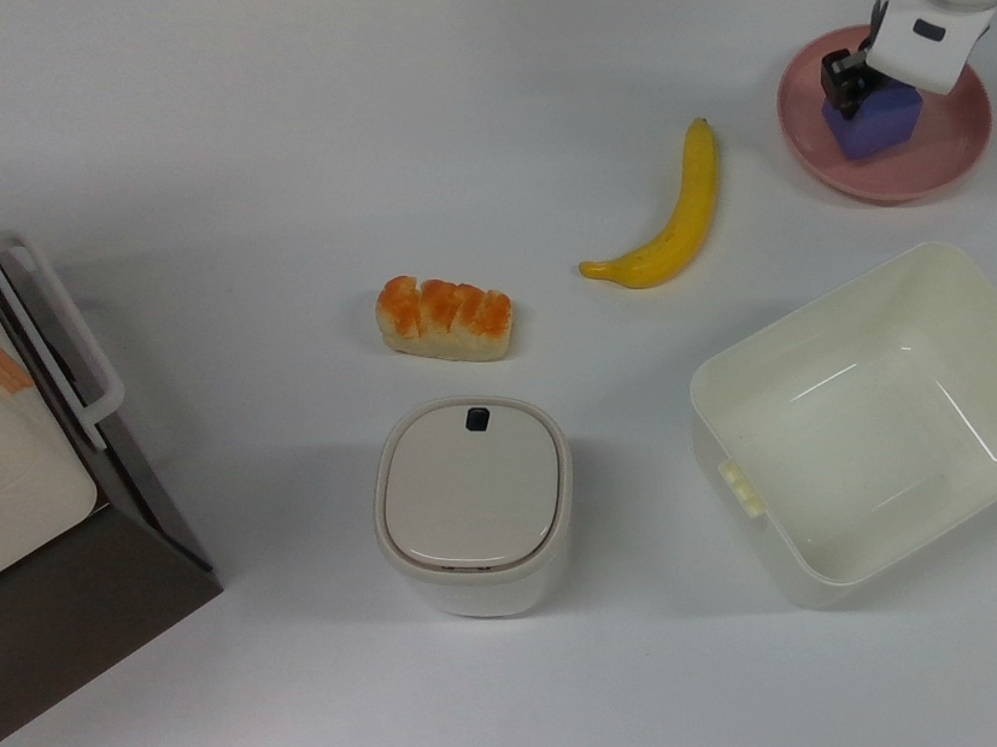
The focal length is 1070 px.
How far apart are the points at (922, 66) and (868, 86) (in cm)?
14.7
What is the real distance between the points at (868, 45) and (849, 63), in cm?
2.0
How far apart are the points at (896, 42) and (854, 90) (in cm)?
16.4
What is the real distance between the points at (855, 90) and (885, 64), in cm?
15.8
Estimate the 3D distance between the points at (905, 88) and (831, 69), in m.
0.12
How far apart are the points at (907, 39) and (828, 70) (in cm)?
12.5
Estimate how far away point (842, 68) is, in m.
0.85
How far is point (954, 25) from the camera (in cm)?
73.7
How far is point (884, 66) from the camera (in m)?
0.75
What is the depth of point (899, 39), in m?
0.74
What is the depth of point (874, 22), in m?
0.82
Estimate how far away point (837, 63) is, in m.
0.85
